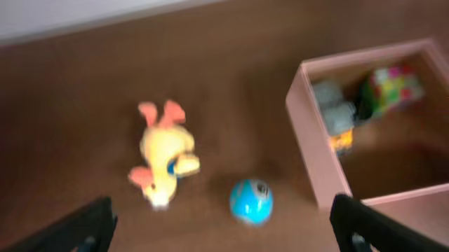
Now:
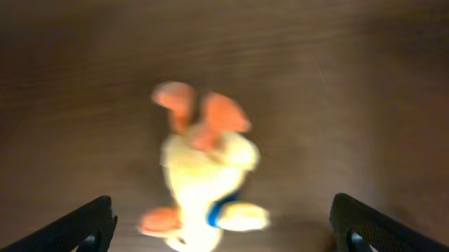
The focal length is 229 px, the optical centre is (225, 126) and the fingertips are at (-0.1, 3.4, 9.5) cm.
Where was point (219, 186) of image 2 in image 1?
[174, 148]
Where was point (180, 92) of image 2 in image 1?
[150, 105]
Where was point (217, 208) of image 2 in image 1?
[173, 162]
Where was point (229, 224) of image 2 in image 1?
[180, 168]
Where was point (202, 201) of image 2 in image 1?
[164, 158]
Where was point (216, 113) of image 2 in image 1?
[170, 110]
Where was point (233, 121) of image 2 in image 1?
[179, 114]
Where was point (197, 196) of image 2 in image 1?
[162, 155]
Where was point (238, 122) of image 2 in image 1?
[182, 115]
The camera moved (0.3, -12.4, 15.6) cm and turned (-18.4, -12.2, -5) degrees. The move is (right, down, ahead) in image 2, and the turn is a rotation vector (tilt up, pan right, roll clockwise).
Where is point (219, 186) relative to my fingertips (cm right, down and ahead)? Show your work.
Same point in image 1: (174, 148)
Lens distortion: small
Without the rotation = (174, 148) rotated by (18.4, 12.2, 5) degrees = (225, 71)
Disparity in y = 71 - 186 = -115 px
Pixels from centre = 71 - 126 = -55 px
Depth = (focal length · move down - pixels from centre · move ahead) / disparity = (229 · (-12.4) - (-55) · 15.6) / (-115) = (-2839.6 - (-858)) / (-115) = -1981.6 / (-115) = 17.2 cm
Right of the camera = (x - centre x) · depth / focal length = (219 - 225) · 17.2 / 229 = -0.5 cm
Down from the camera = (y - centre y) · depth / focal length = (186 - 126) · 17.2 / 229 = 4.5 cm
Offset = (right, down, depth) - fingertips = (-0.5, 4.5, 17.2) - (-0.1, 3.4, 9.5) = (-0.4, 1.1, 7.7) cm
Between the fingers? no
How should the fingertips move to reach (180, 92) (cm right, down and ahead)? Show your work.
Same point in image 1: (150, 105)
Lens distortion: small
Without the rotation = (150, 105) rotated by (18.4, 12.2, 5) degrees = (203, 24)
Disparity in y = 24 - 92 = -68 px
Pixels from centre = 24 - 126 = -102 px
Depth = (focal length · move down - pixels from centre · move ahead) / disparity = (229 · (-12.4) - (-102) · 15.6) / (-68) = (-2839.6 - (-1591.2)) / (-68) = -1248.4 / (-68) = 18.4 cm
Right of the camera = (x - centre x) · depth / focal length = (180 - 225) · 18.4 / 229 = -3.6 cm
Down from the camera = (y - centre y) · depth / focal length = (92 - 126) · 18.4 / 229 = -2.7 cm
Offset = (right, down, depth) - fingertips = (-3.6, -2.7, 18.4) - (-0.1, 3.4, 9.5) = (-3.5, -6.1, 8.9) cm
Between the fingers? no
